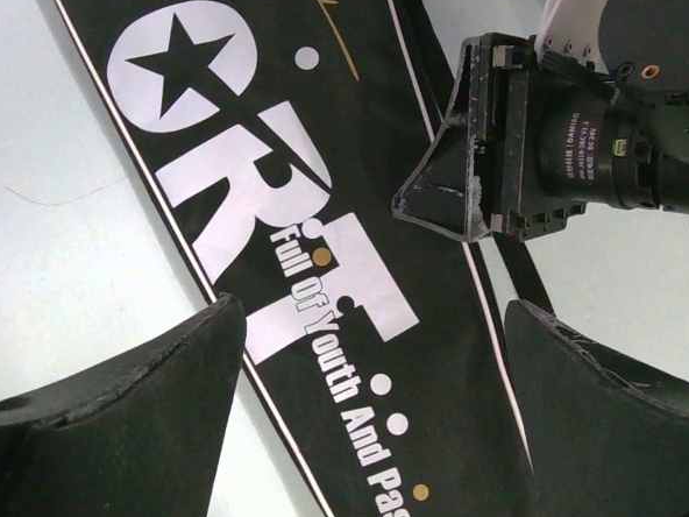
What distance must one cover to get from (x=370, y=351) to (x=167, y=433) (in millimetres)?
214

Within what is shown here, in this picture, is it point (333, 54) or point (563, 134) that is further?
point (333, 54)

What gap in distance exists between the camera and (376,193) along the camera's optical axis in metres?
0.329

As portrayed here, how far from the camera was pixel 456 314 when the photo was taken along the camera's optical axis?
1.021ft

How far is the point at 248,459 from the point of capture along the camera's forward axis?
0.320 m

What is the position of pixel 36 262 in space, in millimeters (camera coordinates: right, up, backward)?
(-205, -3, -348)

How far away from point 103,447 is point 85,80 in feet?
1.210

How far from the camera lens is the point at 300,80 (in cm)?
34.7

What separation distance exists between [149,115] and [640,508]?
13.98 inches

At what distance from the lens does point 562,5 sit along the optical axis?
224 millimetres

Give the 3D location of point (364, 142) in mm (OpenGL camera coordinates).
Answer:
(14, 78, -337)

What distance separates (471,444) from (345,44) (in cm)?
27.7

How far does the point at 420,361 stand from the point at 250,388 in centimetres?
11.2

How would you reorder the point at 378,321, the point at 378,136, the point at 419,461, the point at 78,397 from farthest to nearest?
the point at 378,136, the point at 378,321, the point at 419,461, the point at 78,397

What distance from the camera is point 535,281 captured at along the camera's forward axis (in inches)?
13.27

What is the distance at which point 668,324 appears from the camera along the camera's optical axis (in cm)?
33.0

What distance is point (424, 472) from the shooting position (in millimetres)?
285

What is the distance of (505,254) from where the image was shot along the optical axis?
0.341 meters

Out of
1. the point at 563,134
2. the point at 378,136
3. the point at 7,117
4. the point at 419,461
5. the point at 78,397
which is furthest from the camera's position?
the point at 7,117

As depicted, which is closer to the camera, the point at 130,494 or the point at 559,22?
the point at 130,494

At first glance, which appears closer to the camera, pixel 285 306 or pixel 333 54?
pixel 285 306

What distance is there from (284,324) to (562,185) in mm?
180

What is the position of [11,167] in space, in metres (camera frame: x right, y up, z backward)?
(-0.231, 0.064, -0.361)
